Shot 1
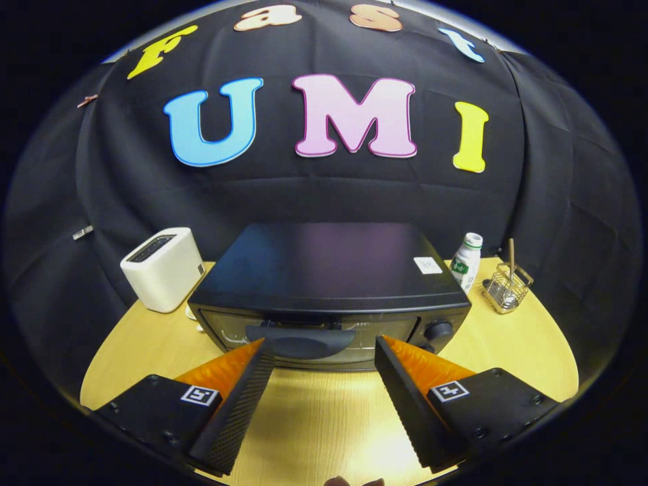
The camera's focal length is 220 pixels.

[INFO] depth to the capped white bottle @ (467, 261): 14.4 in
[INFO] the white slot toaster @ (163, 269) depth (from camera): 14.9 in
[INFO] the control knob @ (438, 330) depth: 7.5 in
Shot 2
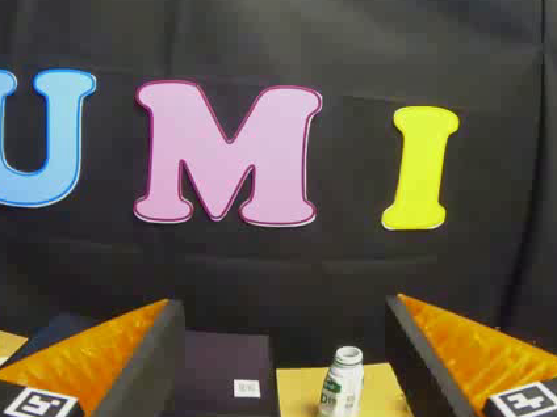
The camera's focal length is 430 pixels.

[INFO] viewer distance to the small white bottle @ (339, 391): 21.7 in
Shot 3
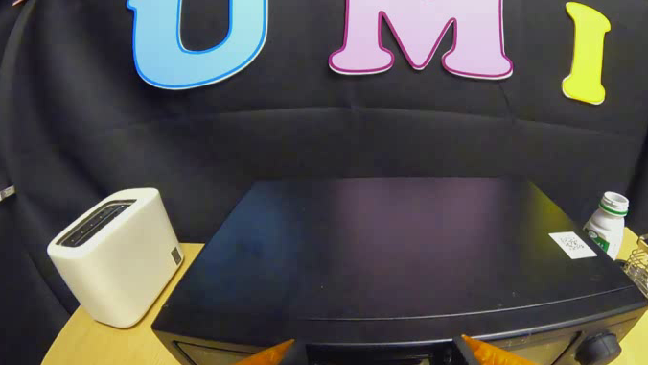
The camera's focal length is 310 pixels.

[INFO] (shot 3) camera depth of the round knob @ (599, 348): 4.5 in
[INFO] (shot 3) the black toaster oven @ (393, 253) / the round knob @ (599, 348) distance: 6.5 in
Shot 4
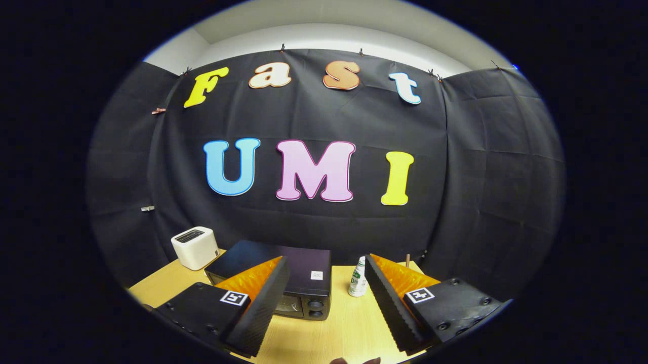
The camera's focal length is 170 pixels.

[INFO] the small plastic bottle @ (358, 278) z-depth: 16.7 in
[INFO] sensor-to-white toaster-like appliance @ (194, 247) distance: 17.7 in
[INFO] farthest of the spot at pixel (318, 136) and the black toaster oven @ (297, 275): The spot at pixel (318, 136)
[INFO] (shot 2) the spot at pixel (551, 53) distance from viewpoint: 33.4 in
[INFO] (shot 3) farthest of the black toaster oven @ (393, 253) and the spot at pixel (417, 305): The black toaster oven @ (393, 253)
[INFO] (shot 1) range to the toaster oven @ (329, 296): 8.3 in
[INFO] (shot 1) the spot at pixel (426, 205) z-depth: 28.2 in
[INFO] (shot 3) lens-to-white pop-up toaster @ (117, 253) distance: 13.0 in
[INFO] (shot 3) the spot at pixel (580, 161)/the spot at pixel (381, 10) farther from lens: The spot at pixel (580, 161)
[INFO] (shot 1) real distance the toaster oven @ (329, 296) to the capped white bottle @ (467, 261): 12.4 in
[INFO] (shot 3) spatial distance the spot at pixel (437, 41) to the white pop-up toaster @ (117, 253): 25.0 in
